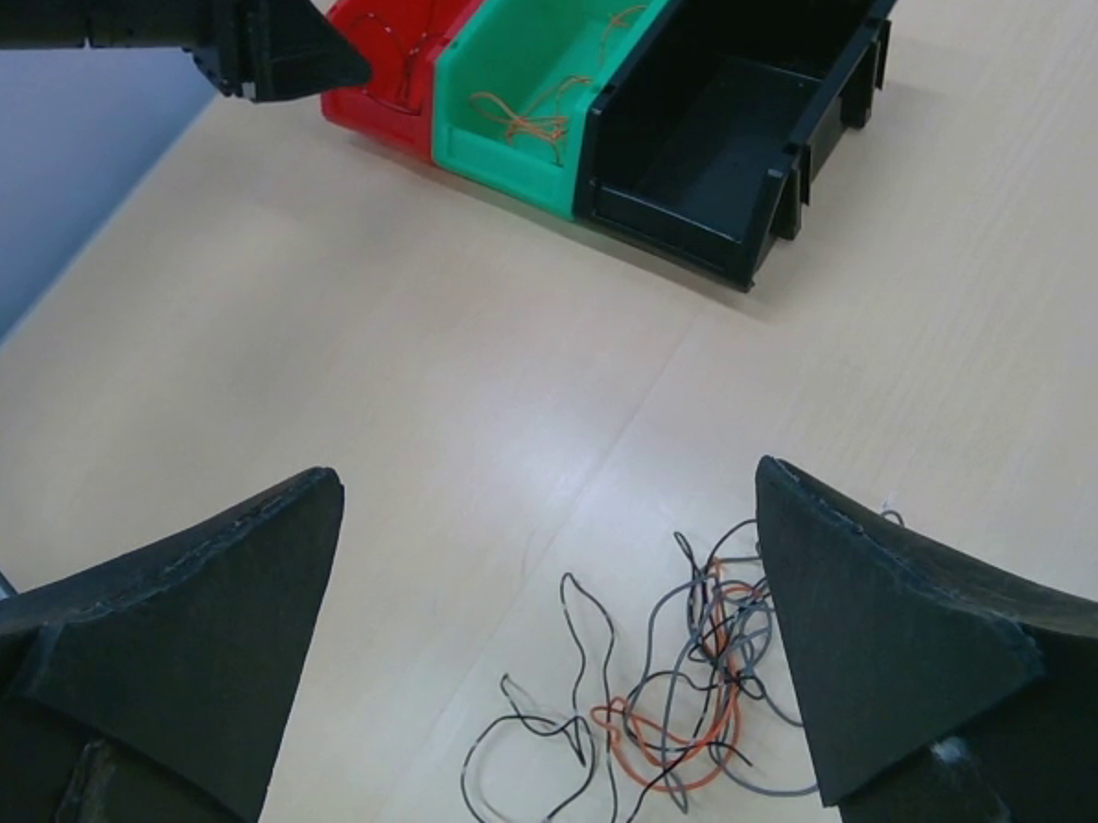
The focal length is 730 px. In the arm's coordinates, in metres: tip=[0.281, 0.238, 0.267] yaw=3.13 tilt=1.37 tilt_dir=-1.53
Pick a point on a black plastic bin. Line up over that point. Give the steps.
Black plastic bin: pixel (712, 131)
Where the gripper would land: (701, 648)
Offset right in the image ≈ 0.039 m
Offset up in the image ≈ 0.311 m
Image right, in the arm's axes = (cos(yaw), sin(yaw)) = (cos(3.13), sin(3.13)) = (-1.000, 0.012)
Image up, in the arm's axes = (-sin(yaw), cos(yaw)) = (-0.012, -1.000)
Move = offset right × image right + offset up × image up = 0.039 × (-1.000, 0.012) + 0.311 × (-0.012, -1.000) = (-0.043, -0.311) m
Target = tip + move = (0.281, 0.238) + (-0.043, -0.311) = (0.238, -0.073) m
Distance to move = √((-0.043)² + (-0.311)²) = 0.314 m
Lined up already (within 0.02 m)? 0.314 ≥ 0.02, so no
